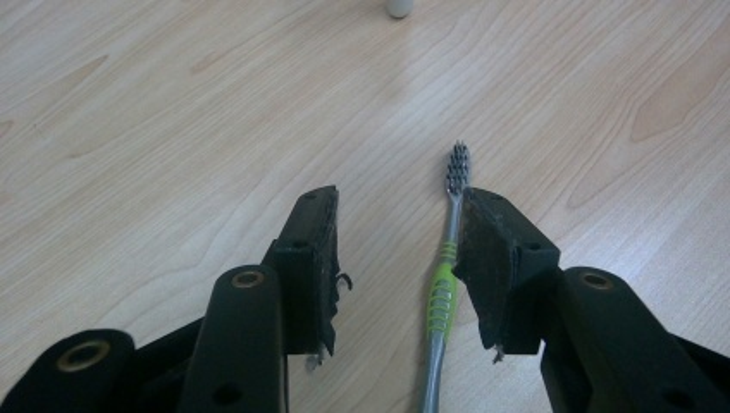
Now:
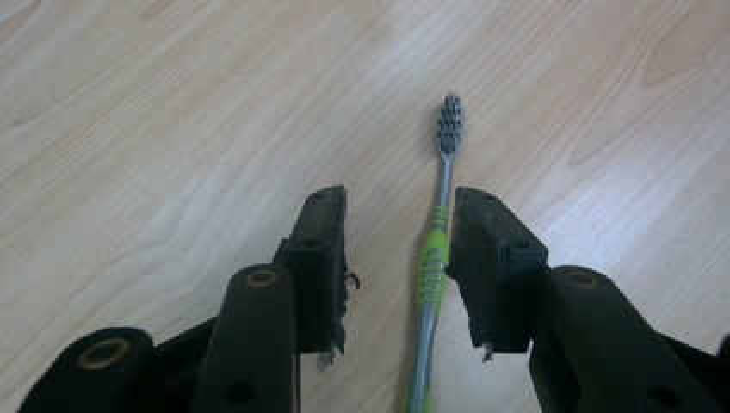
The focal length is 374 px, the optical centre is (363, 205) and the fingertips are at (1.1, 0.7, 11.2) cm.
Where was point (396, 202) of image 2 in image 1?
[408, 237]
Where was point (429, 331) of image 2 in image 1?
[438, 358]
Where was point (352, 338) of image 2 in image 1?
[363, 364]
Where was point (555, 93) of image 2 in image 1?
[552, 146]
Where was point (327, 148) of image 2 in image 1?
[347, 187]
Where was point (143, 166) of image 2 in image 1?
[181, 197]
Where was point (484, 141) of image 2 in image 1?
[489, 186]
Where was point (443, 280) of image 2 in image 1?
[451, 309]
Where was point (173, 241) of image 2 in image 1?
[201, 266]
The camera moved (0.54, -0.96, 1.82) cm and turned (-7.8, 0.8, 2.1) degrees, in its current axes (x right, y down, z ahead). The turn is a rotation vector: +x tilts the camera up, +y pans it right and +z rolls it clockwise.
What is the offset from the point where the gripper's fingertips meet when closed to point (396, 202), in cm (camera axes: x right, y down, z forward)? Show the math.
Match in image 1: (408, 237)
Lens distortion: small
Without the rotation = (408, 237) rotated by (7.8, -0.8, -2.1) degrees = (403, 184)
Shift in y = 184 − 202 = -18 px
Pixels from centre = 184 − 205 = -21 px
Depth = (focal length × move down − pixels from centre × move ahead) / shift = (374 × (-0.96) − (-21) × 1.82) / (-18) = (-359.04 − (-38.22)) / (-18) = -320.82 / (-18) = 17.8 cm
Right of the camera = (x − centre x) × depth / focal length = (396 − 363) × 17.8 / 374 = 1.6 cm
Down from the camera = (y − centre y) × depth / focal length = (202 − 205) × 17.8 / 374 = -0.1 cm
From the fingertips = (right, down, depth) − fingertips = (1.6, -0.1, 17.8) − (1.1, 0.7, 11.2) = (0.5, -0.8, 6.6) cm
Is that point where the fingertips would close? no
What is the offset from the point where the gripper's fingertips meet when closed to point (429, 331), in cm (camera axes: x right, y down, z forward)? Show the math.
Match in image 1: (438, 358)
Lens distortion: small
Without the rotation = (438, 358) rotated by (7.8, -0.8, -2.1) degrees = (434, 298)
Shift in y = 298 − 331 = -33 px
Pixels from centre = 298 − 205 = 93 px
Depth = (focal length × move down − pixels from centre × move ahead) / shift = (374 × (-0.96) − 93 × 1.82) / (-33) = (-359.04 − 169.26) / (-33) = -528.3 / (-33) = 16.0 cm
Right of the camera = (x − centre x) × depth / focal length = (429 − 363) × 16.0 / 374 = 2.8 cm
Down from the camera = (y − centre y) × depth / focal length = (331 − 205) × 16.0 / 374 = 5.4 cm
From the fingertips = (right, down, depth) − fingertips = (2.8, 5.4, 16.0) − (1.1, 0.7, 11.2) = (1.7, 4.7, 4.8) cm
Is that point where the fingertips would close? no
